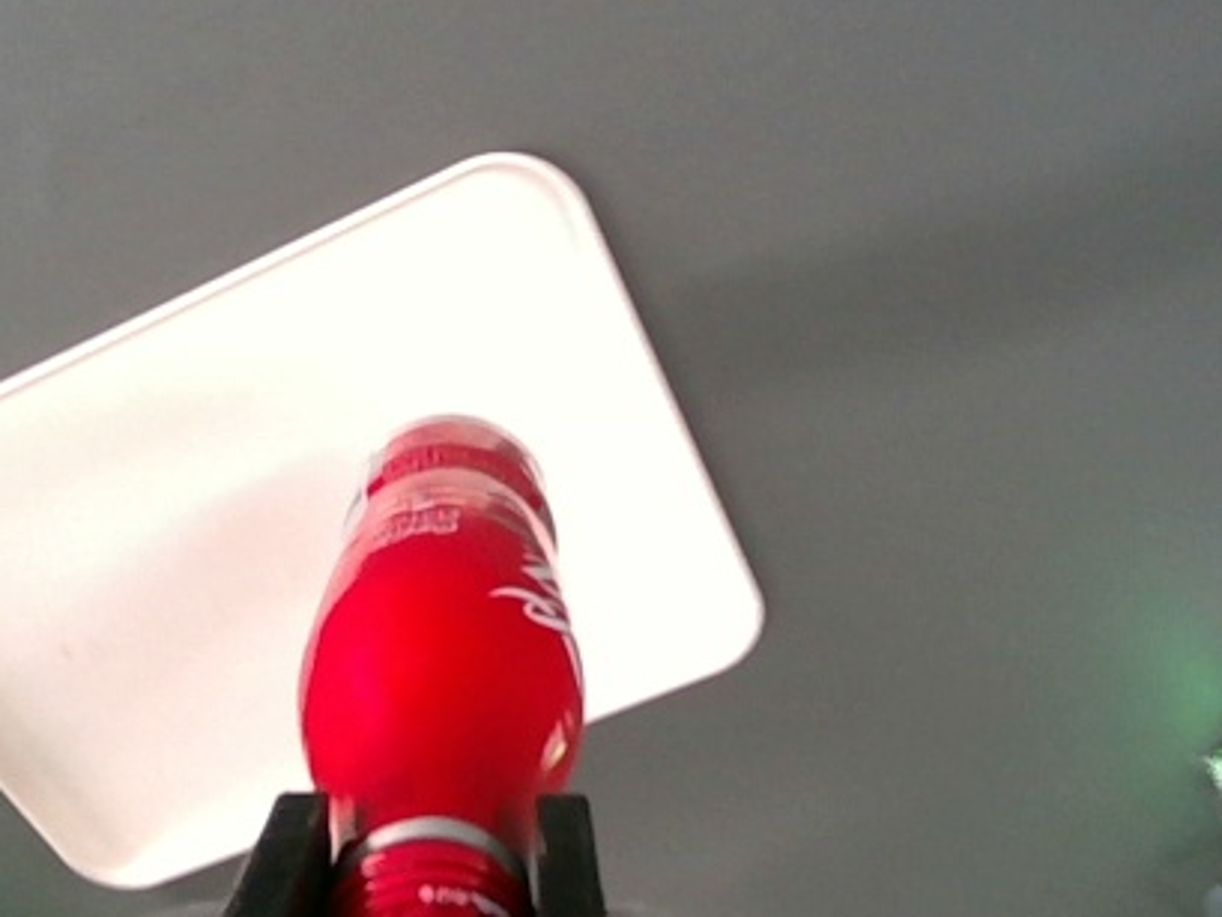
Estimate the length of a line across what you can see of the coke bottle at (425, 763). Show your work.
Real size ≈ 4.0 cm
Opposite edges: (309, 763), (572, 763)
Size in the image = 572 - 309 = 263 px
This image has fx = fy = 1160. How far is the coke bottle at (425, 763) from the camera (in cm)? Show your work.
Depth = focal length × real size / size in the image = 1160 × 4.0 / 263 = 17.6 cm
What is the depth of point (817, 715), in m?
0.57
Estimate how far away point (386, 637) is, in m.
0.18
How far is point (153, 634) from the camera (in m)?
0.54
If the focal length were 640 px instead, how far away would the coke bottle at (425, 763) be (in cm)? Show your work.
Depth = focal length × real size / size in the image = 640 × 4.0 / 263 = 9.7 cm
